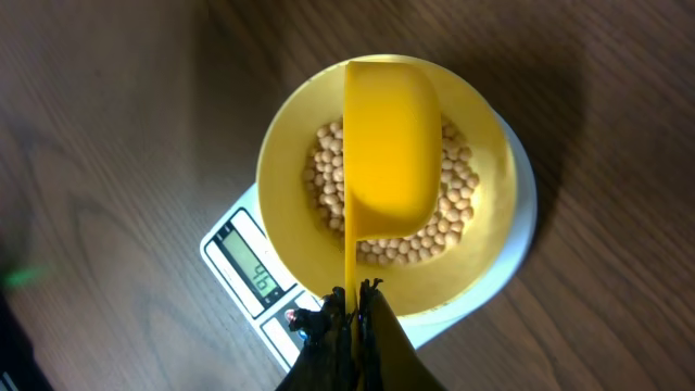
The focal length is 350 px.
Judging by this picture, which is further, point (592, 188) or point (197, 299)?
point (197, 299)

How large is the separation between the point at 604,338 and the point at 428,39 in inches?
8.38

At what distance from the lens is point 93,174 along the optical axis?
1.041ft

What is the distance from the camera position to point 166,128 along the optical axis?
0.952ft

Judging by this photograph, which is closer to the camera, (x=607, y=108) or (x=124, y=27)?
(x=607, y=108)

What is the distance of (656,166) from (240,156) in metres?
0.267

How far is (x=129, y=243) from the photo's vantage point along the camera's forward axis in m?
0.311

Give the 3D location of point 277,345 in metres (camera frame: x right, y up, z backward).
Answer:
(-0.049, -0.112, -0.258)

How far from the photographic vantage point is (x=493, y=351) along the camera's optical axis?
9.00 inches

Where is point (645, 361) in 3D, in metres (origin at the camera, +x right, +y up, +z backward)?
(0.176, -0.098, -0.204)

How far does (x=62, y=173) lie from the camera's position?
0.329 metres

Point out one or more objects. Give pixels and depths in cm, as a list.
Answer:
- beans (456,206): 18.6 cm

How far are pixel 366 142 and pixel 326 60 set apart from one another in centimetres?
16.3

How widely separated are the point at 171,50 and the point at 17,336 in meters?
0.341

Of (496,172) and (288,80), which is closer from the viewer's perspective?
(496,172)

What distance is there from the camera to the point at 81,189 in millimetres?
323

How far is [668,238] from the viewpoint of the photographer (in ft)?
0.646

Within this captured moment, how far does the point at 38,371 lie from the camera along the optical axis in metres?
0.359
